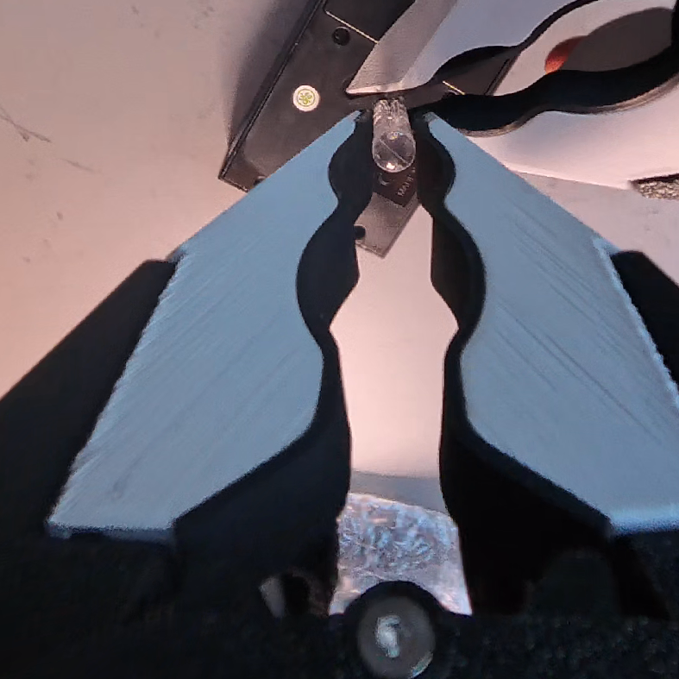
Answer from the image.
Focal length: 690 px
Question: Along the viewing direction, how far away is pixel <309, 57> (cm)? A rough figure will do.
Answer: It's 18cm away.

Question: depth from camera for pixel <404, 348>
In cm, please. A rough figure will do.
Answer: It's about 26cm away.

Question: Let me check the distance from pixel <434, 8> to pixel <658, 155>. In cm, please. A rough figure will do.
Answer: roughly 6cm

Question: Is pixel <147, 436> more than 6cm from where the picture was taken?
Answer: yep

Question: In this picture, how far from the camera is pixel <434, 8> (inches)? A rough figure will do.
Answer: 5in, roughly.

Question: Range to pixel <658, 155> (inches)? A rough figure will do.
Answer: Maybe 5in.

